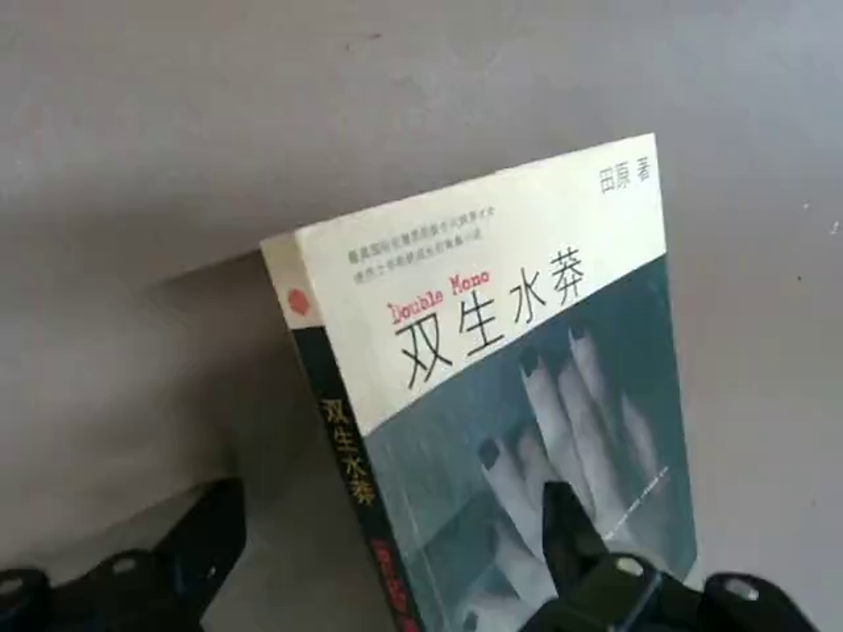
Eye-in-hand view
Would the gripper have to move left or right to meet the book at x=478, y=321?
right

